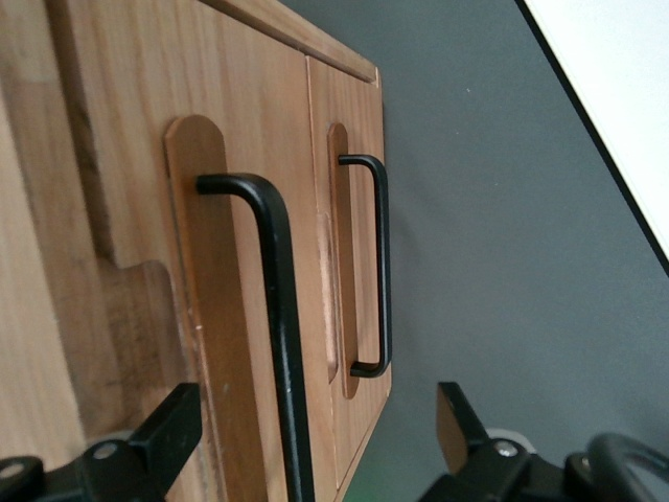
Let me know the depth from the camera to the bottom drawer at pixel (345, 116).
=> 0.299 meters.
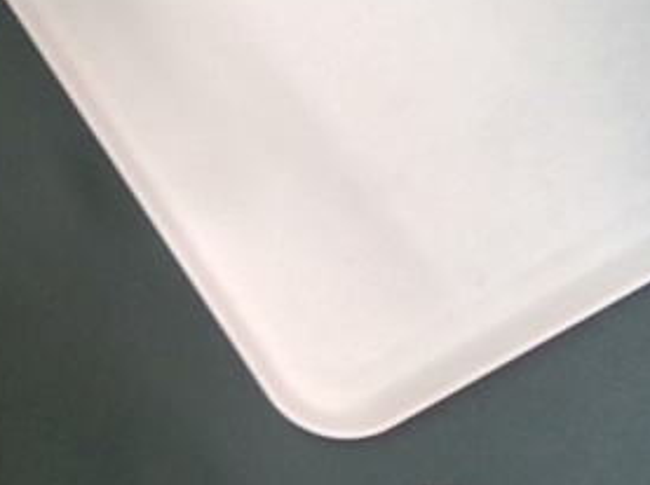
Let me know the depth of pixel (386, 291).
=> 0.366 meters.
